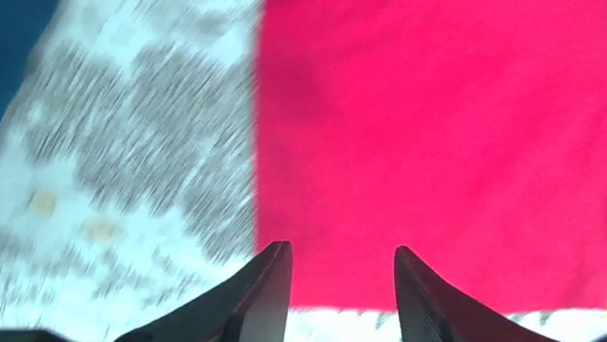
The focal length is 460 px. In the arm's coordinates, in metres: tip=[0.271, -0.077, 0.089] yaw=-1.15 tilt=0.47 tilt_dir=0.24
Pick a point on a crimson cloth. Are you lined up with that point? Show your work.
Crimson cloth: at (490, 89)
Spot straight below the gripper: (326, 176)
Error right in the image ≈ 0.074 m
Error up in the image ≈ 0.039 m
Image right, in the arm's axes = (cos(yaw), sin(yaw)) = (cos(-1.15), sin(-1.15)) = (0.408, -0.913)
Image up, in the arm's axes = (-sin(yaw), cos(yaw)) = (0.913, 0.408)
Move = error right × image right + error up × image up = 0.074 × (0.408, -0.913) + 0.039 × (0.913, 0.408) = (0.066, -0.052) m
New position = tip + move = (0.271, -0.077) + (0.066, -0.052) = (0.337, -0.129) m
Length of the move = √(0.066² + (-0.052)²) = 0.084 m
Lined up (within 0.02 m)? 0.084 ≥ 0.02, so no
